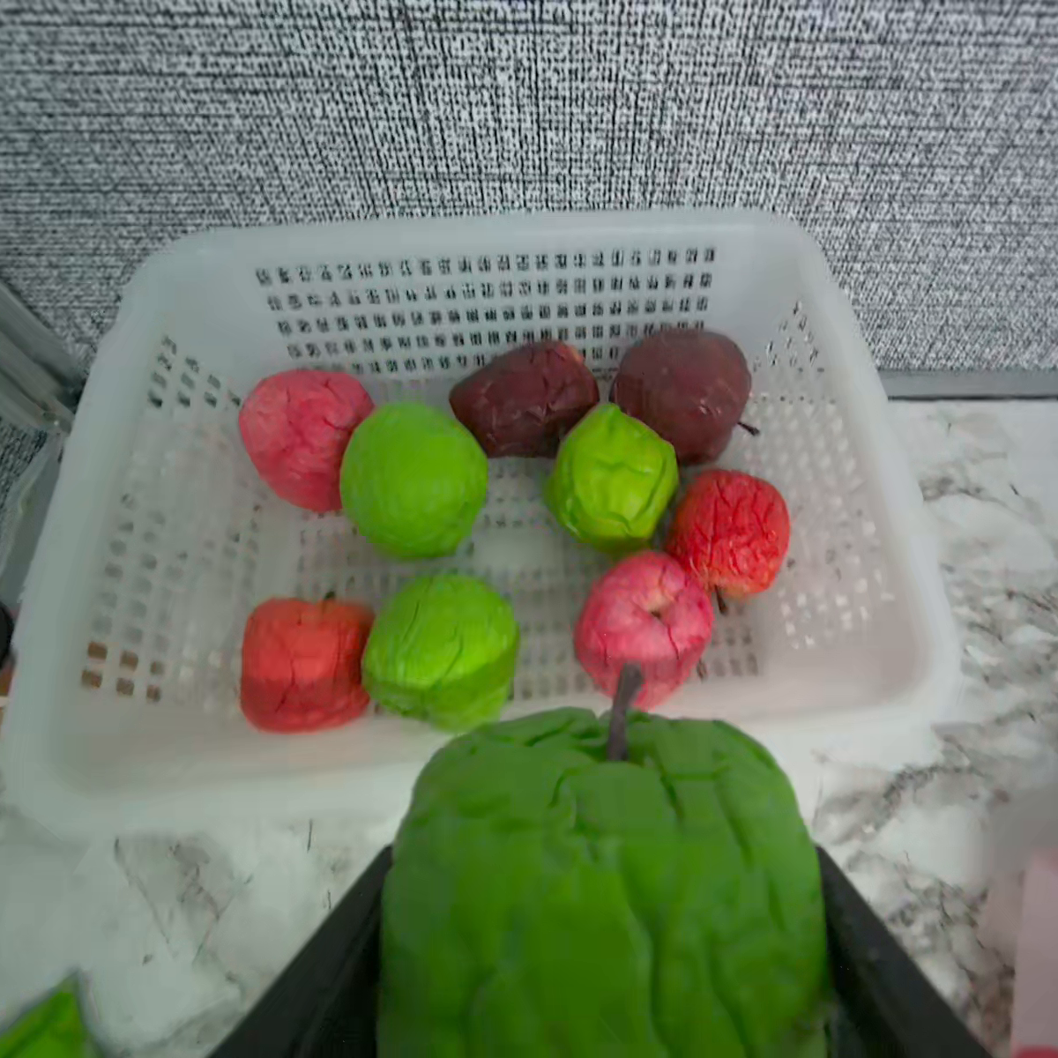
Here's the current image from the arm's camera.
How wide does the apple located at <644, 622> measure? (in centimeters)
6.2 centimeters

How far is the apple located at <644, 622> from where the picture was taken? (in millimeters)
258 millimeters

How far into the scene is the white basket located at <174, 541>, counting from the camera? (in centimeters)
27.1 centimeters

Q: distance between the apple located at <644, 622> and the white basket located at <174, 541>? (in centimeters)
21.7 centimeters

